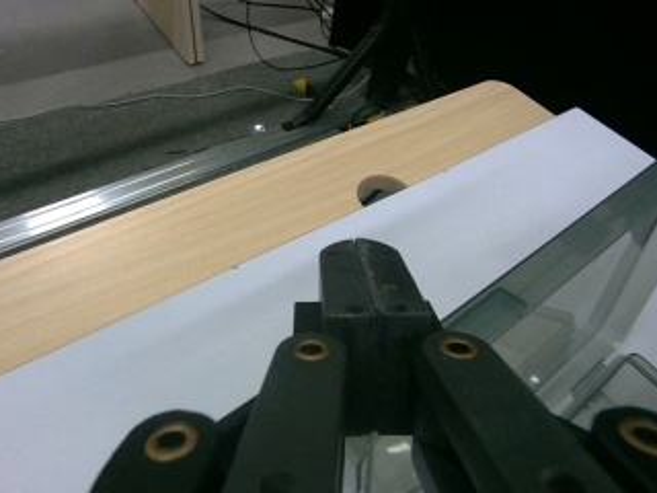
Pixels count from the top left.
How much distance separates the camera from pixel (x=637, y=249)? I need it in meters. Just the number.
0.190

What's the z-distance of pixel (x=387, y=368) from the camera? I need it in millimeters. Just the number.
82

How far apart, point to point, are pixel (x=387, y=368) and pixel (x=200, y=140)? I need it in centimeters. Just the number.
142.6

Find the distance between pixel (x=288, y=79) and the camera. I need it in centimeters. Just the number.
165.1

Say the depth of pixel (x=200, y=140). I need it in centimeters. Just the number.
139.9

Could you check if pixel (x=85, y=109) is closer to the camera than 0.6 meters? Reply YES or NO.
NO.

